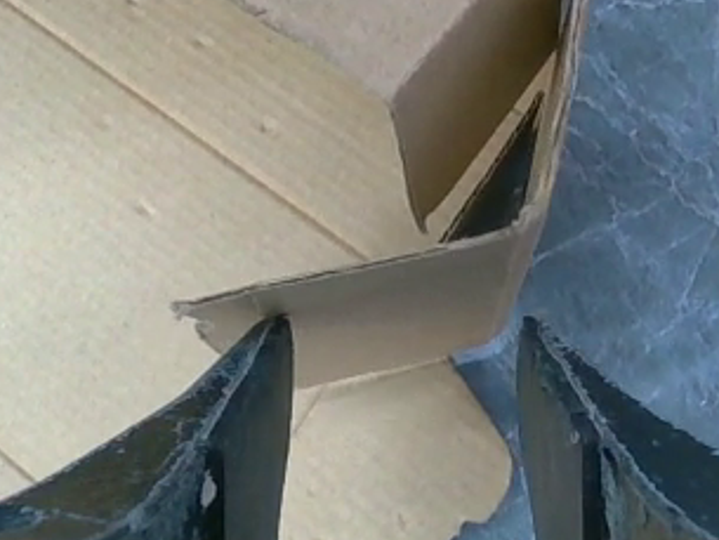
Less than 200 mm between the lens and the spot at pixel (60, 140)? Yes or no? no
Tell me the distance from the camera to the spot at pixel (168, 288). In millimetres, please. 228
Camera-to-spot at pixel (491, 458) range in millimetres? 209
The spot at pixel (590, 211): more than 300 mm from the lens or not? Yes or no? no
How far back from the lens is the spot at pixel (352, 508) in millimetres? 214
